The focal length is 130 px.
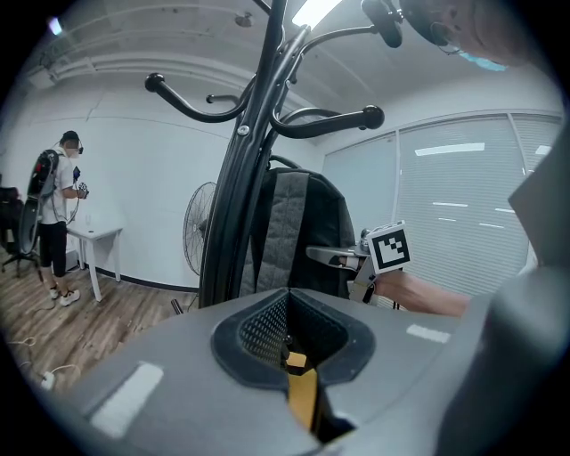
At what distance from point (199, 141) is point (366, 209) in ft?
6.737

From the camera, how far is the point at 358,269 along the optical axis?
0.672 ft

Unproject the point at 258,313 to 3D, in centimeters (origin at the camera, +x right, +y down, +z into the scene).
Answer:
(-1.6, 5.2, 7.0)

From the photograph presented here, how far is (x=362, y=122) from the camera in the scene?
8.8cm

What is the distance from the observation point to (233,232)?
138mm

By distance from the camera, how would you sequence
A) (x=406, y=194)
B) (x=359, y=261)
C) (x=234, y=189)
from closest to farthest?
(x=234, y=189), (x=359, y=261), (x=406, y=194)

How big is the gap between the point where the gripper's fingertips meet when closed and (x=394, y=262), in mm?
163

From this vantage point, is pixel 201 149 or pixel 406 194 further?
pixel 201 149

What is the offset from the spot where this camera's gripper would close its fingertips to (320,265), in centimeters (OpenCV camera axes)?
(6.0, 2.5, 14.8)

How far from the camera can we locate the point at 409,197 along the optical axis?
83.6 centimetres

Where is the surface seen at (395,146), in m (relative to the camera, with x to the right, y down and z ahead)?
(1.027, -0.751, 0.940)

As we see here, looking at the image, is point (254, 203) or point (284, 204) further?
point (284, 204)

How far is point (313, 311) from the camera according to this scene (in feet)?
0.251

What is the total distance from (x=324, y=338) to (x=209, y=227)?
0.143 m

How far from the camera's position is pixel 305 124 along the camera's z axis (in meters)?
0.104

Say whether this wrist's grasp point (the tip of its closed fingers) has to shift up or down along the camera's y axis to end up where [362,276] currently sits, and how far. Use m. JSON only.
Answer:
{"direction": "down", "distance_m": 0.031}

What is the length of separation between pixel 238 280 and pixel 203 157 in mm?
1798

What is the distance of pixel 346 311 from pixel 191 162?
190.1 cm

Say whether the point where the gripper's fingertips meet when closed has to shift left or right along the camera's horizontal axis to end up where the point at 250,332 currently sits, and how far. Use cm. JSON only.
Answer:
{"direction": "left", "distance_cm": 2.8}

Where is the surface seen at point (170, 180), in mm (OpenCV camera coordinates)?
(-1352, -541, 1239)

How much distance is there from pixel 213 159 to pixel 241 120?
172.6cm

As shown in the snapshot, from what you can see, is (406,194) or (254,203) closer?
(254,203)

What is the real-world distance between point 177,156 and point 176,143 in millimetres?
166

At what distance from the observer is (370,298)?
204mm

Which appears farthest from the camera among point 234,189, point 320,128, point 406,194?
point 406,194

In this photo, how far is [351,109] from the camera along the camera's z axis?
1.403 m

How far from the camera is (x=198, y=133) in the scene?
129.2 cm
